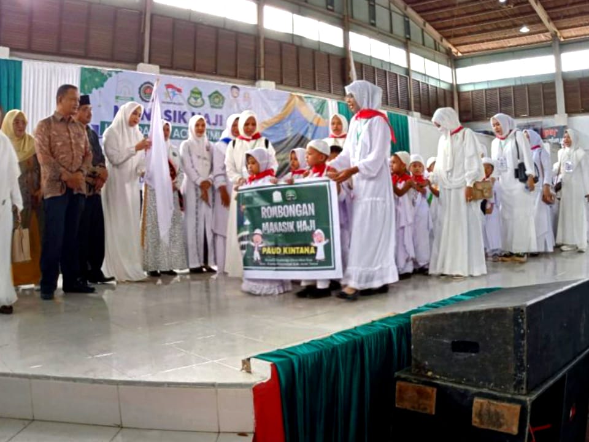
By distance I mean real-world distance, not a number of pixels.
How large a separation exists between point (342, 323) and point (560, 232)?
5.70 m

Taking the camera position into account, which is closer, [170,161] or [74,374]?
[74,374]

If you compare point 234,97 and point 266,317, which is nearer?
point 266,317

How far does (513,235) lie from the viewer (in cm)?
577

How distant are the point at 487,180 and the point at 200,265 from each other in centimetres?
298

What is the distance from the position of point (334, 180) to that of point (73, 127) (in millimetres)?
2024

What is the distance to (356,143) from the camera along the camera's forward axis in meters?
3.55

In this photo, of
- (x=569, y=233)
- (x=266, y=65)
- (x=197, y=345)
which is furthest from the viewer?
(x=266, y=65)

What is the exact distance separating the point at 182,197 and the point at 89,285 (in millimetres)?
1297

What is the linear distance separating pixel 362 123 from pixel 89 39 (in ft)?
25.8

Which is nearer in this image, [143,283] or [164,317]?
[164,317]

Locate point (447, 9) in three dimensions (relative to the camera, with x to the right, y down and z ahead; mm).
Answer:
(4716, -6512, 14742)

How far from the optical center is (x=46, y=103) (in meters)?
7.39

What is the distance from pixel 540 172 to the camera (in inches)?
238

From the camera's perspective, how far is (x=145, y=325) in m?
2.71

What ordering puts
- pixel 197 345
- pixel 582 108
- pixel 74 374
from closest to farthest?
1. pixel 74 374
2. pixel 197 345
3. pixel 582 108

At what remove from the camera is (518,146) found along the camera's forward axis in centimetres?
554

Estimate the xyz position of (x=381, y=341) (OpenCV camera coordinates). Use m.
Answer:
(0.36, 0.50, 2.00)

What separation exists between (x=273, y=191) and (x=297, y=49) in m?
9.56

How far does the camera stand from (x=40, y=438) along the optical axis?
67.7 inches

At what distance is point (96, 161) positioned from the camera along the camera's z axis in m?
4.25

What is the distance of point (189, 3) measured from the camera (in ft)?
34.5

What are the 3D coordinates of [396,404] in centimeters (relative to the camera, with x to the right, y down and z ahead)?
(36, 65, 170)
